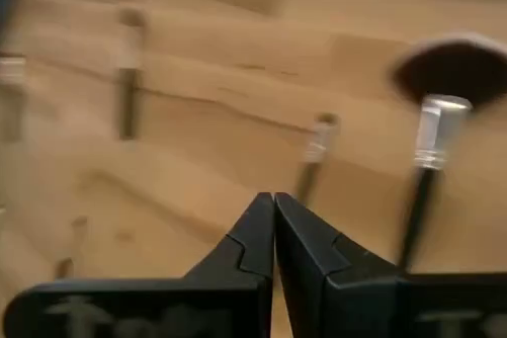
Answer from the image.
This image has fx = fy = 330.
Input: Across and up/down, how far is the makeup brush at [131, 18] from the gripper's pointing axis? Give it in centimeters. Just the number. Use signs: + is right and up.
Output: -13.4, 6.7
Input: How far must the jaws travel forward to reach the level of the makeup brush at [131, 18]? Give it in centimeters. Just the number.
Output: 28.1
